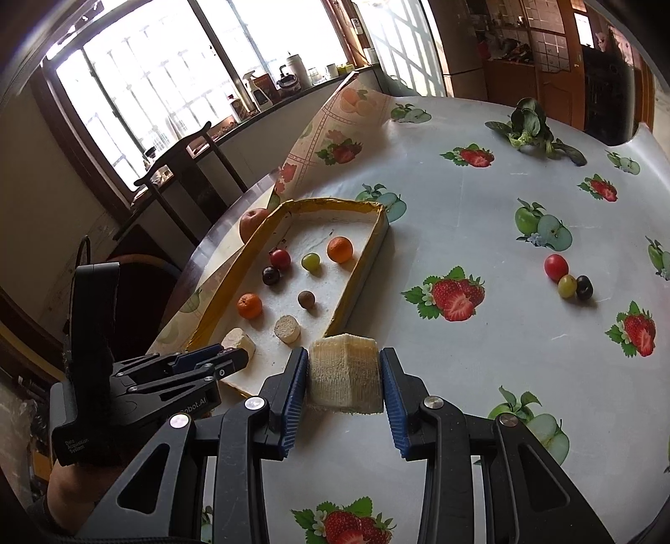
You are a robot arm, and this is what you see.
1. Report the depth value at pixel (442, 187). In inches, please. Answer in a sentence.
The distance from the camera to pixel (442, 187) is 13.9 in.
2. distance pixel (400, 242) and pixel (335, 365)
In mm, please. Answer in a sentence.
The real-world distance between pixel (400, 242) and pixel (335, 365) is approximately 269 mm.
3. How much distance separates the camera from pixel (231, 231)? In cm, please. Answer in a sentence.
The range from the camera to pixel (231, 231) is 61.1 cm.
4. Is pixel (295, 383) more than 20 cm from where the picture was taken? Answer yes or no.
no
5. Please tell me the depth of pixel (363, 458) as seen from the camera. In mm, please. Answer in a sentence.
Pixel (363, 458) appears at a camera distance of 196 mm.
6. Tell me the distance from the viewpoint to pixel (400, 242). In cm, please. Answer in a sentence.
Measured from the camera, pixel (400, 242) is 34.3 cm away.
